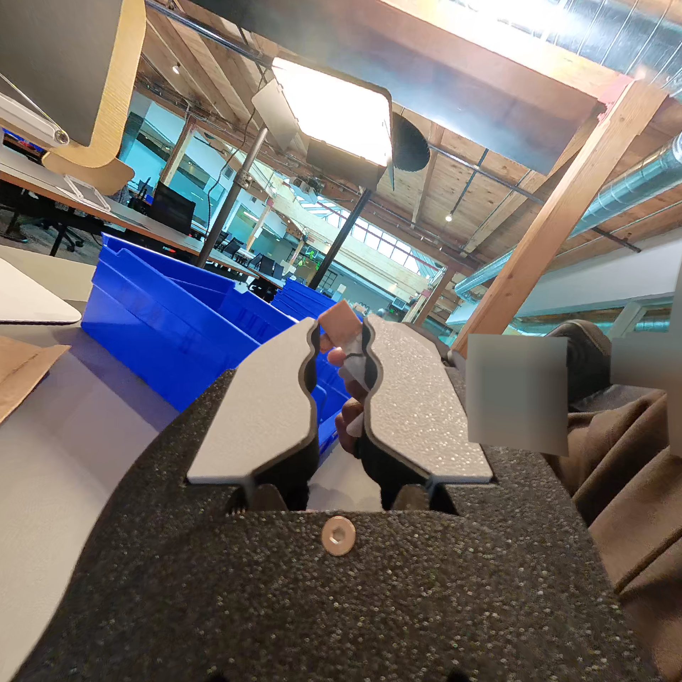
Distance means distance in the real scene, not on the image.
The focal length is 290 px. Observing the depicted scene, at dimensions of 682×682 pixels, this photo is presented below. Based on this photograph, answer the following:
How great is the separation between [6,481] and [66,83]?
1.277 feet

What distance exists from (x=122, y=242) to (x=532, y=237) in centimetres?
198.7

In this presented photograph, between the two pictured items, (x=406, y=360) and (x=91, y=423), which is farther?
(x=91, y=423)

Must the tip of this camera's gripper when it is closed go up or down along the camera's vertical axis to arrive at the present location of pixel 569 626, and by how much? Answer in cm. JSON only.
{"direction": "down", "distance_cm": 5.0}

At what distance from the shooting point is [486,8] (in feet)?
4.690

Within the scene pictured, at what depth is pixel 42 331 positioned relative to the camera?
10.50 inches

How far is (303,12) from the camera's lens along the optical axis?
2205 millimetres

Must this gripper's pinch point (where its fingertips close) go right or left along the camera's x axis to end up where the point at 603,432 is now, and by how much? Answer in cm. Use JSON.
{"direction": "right", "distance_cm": 29.6}

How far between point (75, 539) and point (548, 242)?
2124mm

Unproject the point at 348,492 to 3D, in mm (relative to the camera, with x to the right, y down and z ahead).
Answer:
(8, 159, 302)

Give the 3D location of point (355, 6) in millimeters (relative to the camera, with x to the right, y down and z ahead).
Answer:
(105, -2433, 2084)

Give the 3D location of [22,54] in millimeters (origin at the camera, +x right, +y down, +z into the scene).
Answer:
(-292, -263, 262)

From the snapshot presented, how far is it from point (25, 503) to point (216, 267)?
3.009 metres

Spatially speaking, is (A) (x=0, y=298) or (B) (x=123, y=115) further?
(B) (x=123, y=115)

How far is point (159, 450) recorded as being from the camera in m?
0.068

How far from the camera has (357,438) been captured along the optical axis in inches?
8.82

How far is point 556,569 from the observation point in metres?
0.049

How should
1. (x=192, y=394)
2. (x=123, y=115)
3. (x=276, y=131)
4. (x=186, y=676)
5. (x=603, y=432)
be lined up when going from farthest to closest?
(x=276, y=131)
(x=123, y=115)
(x=603, y=432)
(x=192, y=394)
(x=186, y=676)

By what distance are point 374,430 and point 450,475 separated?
2.0 centimetres

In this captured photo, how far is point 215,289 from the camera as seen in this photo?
17.94 inches

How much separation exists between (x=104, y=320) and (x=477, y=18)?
2.701m

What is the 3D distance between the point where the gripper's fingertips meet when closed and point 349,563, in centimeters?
10.8

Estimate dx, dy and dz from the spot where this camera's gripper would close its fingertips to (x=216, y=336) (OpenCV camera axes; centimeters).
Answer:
(-10.7, 0.5, 10.4)

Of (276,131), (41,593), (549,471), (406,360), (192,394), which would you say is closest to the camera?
(549,471)

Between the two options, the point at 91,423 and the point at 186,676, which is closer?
the point at 186,676

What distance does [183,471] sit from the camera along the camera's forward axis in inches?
2.52

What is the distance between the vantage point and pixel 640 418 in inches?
11.40
